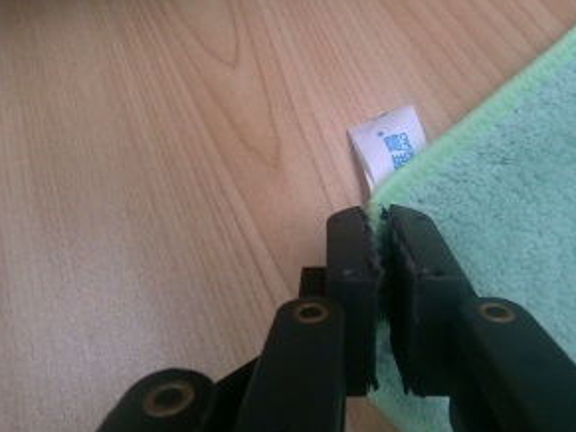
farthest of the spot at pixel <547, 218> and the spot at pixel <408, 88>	spot at pixel <408, 88>
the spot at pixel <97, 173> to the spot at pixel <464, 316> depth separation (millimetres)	69
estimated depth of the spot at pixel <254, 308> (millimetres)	113
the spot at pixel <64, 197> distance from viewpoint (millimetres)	132
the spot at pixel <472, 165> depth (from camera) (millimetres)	101
